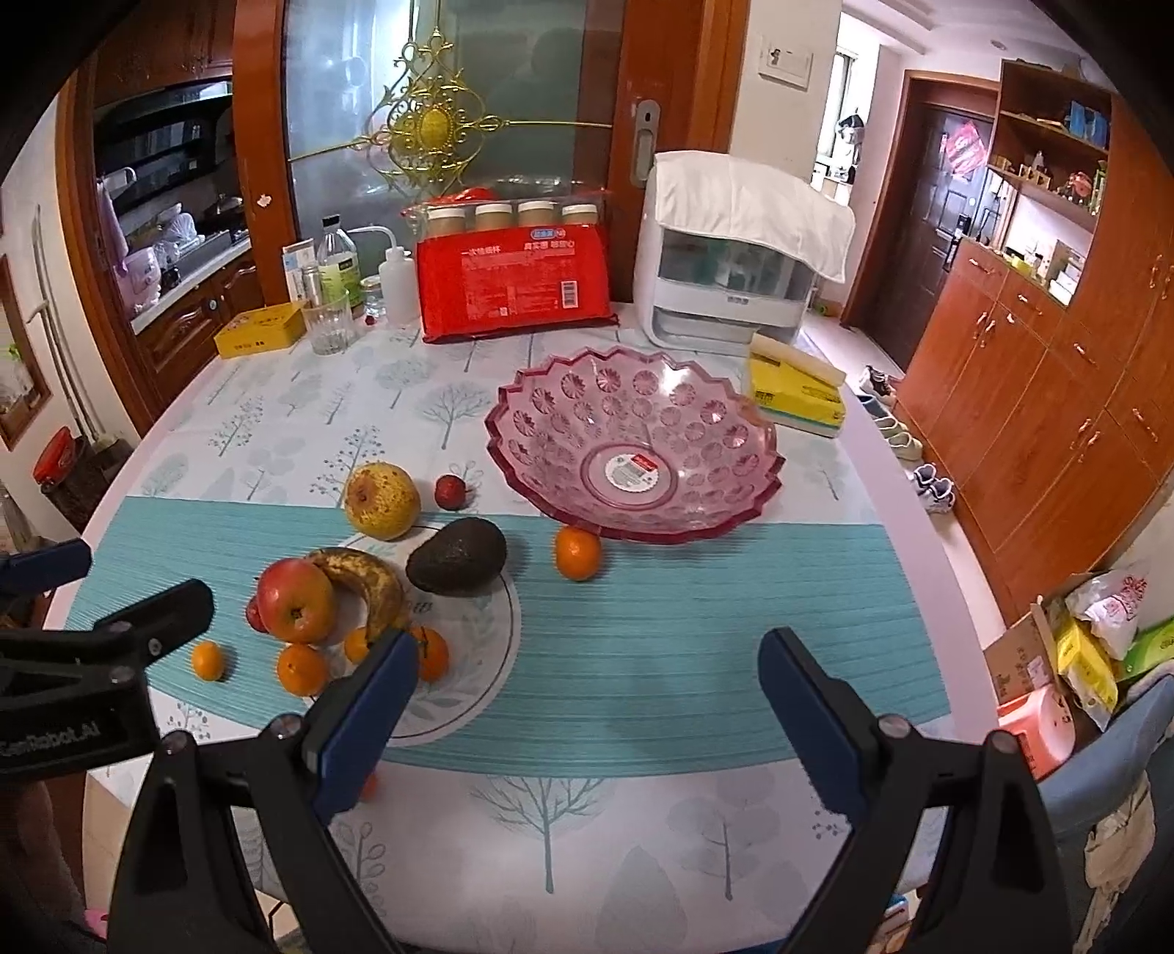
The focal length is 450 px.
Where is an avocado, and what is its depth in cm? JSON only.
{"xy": [462, 558], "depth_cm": 32.6}
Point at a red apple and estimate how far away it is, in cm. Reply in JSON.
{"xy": [295, 594], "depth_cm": 27.8}
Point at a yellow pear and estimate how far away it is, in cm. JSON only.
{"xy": [381, 498], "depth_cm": 34.8}
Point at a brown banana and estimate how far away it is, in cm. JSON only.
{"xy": [365, 574], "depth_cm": 32.0}
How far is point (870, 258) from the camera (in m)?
2.333
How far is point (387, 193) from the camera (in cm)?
60.9
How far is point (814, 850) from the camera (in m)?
0.222
